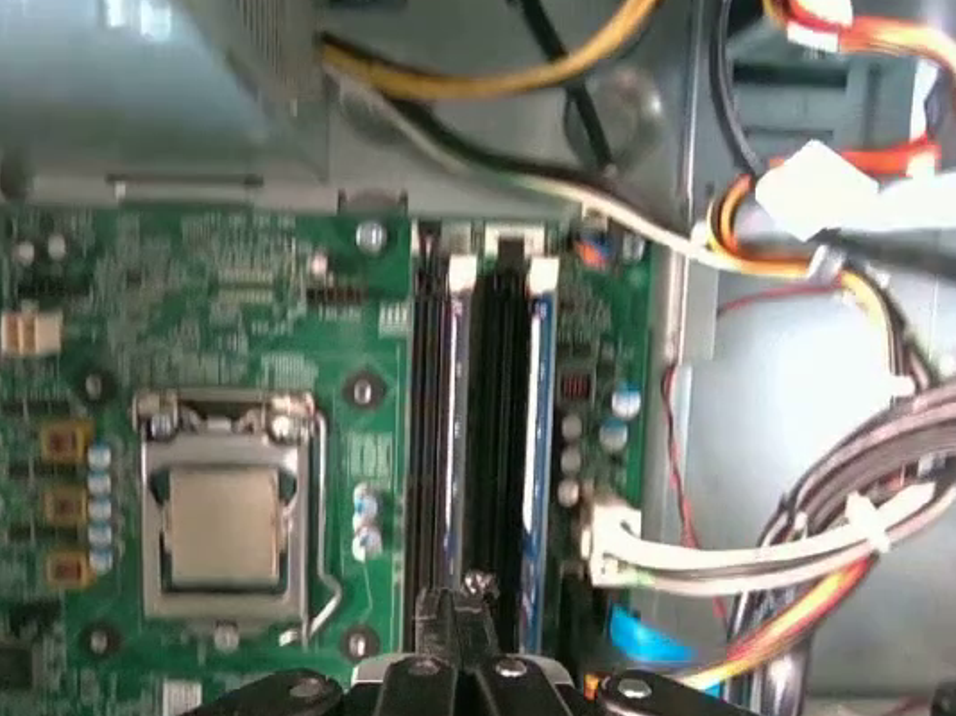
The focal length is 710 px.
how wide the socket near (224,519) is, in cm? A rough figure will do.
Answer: about 5 centimetres
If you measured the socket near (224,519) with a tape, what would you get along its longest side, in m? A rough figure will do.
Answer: about 0.07 metres
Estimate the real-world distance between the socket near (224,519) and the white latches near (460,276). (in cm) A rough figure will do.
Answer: about 9 centimetres
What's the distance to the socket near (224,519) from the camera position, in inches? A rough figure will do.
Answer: about 8 inches
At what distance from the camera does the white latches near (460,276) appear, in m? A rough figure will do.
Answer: about 0.18 metres
